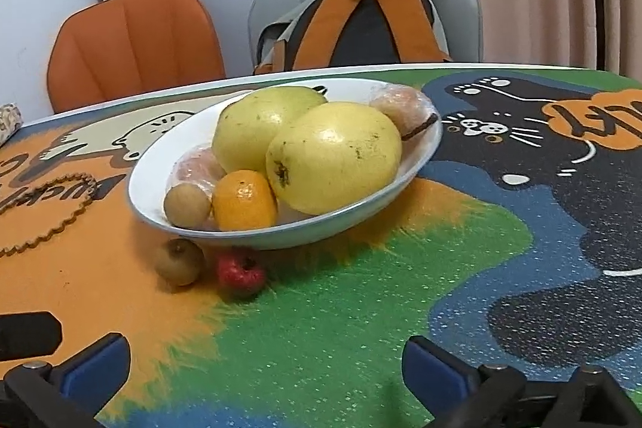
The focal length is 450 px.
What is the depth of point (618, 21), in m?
0.986
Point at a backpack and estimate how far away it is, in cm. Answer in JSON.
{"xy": [388, 21], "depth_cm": 66.2}
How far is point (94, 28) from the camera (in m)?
1.059
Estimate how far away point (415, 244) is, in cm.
22.9
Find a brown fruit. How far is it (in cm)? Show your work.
Position in the image: (179, 259)
Opposite edges: (163, 245), (197, 279)
Span in pixels = √((197 - 163)² + (279 - 245)²) = 48 px
True span ≈ 2.6 cm
Distance from the camera = focal length · true span / span in pixels = 450 · 2.6 / 48 = 24.4 cm
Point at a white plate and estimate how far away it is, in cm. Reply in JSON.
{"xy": [153, 170], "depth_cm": 30.5}
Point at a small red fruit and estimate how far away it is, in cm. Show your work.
Position in the image: (242, 275)
Opposite edges: (231, 250), (250, 297)
Span in pixels = √((250 - 231)² + (297 - 250)²) = 51 px
True span ≈ 2.5 cm
Distance from the camera = focal length · true span / span in pixels = 450 · 2.5 / 51 = 22.1 cm
